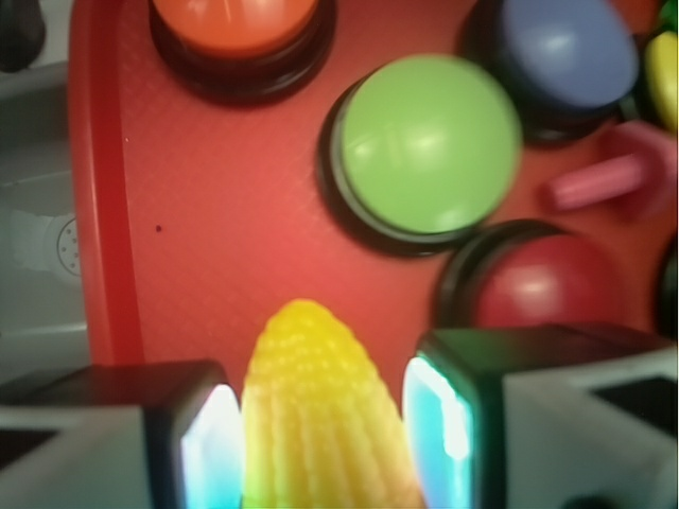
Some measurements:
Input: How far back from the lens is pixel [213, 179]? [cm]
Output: Approximately 16.3 centimetres
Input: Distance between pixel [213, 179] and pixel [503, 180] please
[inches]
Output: Approximately 4.9 inches
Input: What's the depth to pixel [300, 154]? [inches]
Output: Approximately 6.4 inches
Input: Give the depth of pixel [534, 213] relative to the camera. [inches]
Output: Approximately 6.6 inches
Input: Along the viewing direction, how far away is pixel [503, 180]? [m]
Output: Approximately 0.132 metres
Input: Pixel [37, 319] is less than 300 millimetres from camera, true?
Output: Yes
